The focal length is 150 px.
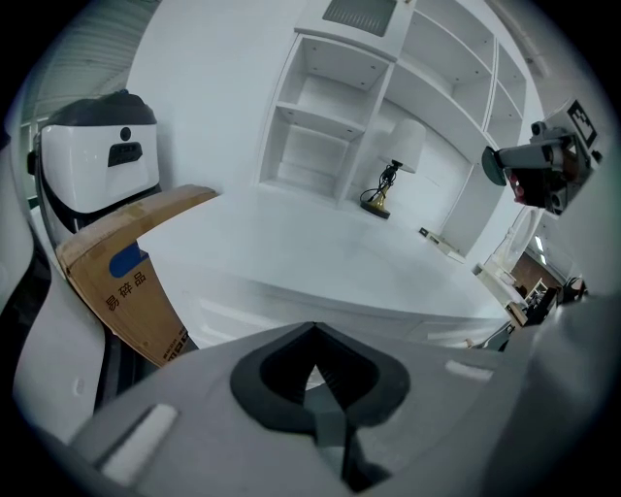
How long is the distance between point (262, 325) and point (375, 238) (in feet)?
1.011

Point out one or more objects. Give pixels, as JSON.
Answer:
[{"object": "dark disc", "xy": [491, 165]}]

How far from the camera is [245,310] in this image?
6.29 inches

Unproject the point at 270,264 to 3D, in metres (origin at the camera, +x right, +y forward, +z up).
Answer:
(-0.046, 0.161, -0.016)

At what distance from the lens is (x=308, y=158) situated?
57.5 cm

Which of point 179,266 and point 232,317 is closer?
point 179,266

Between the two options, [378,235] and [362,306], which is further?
[378,235]

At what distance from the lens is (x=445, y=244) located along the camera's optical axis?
1.850 ft

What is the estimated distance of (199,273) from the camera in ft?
0.429

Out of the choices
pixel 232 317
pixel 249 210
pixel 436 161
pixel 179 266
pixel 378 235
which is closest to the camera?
pixel 179 266

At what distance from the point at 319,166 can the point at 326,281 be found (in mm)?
590

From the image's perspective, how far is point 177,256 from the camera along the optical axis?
0.123 meters

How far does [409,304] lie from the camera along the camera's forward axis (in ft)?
0.557

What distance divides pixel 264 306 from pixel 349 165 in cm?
45.5

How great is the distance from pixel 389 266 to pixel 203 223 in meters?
0.312

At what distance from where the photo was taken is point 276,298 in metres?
0.144

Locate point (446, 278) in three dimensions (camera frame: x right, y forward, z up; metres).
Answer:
(0.352, 0.297, -0.071)

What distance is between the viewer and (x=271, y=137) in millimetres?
361
